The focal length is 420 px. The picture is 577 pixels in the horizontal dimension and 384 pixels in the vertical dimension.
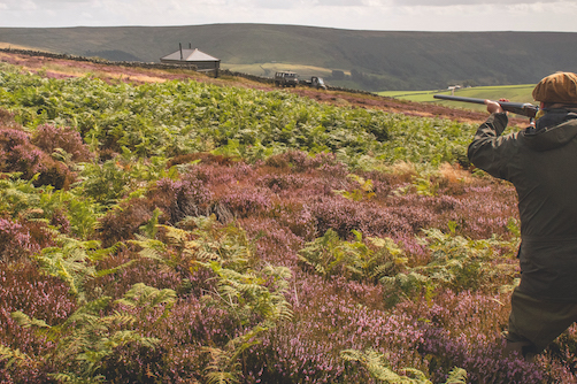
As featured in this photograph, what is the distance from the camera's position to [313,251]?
4.88 metres

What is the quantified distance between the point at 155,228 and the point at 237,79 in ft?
177

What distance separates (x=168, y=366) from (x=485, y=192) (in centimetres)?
779

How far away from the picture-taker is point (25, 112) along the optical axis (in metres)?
10.9

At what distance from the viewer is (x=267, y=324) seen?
3.10 metres

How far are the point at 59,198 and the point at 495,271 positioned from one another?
5.48 m

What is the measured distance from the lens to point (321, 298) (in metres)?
3.84

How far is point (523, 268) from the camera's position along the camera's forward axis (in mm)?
3372

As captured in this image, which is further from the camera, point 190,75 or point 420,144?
point 190,75

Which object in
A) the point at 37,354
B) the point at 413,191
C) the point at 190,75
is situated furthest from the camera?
the point at 190,75

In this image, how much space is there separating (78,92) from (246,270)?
12.7 m

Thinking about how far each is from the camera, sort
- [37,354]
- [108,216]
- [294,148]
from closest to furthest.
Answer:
[37,354] < [108,216] < [294,148]

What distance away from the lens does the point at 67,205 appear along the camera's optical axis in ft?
18.5

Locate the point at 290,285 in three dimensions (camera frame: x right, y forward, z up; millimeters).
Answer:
(15, 4044, -902)

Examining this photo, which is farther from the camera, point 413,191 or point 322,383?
point 413,191

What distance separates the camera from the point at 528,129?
3210mm

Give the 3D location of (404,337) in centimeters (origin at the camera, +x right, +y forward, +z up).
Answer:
(91, 335, -115)

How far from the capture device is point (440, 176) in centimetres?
970

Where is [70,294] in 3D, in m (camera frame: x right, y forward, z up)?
(-1.82, 3.46, -0.86)

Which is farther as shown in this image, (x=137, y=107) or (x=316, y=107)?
(x=316, y=107)

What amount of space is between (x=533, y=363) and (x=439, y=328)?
0.72 metres

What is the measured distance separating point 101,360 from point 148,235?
90.8 inches

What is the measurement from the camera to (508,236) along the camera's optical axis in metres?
6.13
